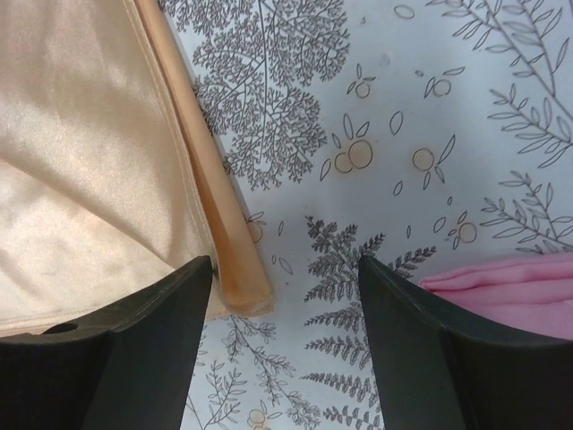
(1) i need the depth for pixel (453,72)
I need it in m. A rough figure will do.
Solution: 0.13m
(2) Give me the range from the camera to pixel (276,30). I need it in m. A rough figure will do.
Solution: 0.14m
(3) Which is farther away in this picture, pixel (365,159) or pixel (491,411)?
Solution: pixel (365,159)
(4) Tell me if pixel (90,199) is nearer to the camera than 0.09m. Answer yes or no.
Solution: no
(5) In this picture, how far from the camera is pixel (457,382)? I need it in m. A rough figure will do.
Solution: 0.06m
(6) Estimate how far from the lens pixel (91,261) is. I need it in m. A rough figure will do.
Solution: 0.20m
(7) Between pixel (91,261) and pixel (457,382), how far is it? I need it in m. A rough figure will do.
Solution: 0.19m
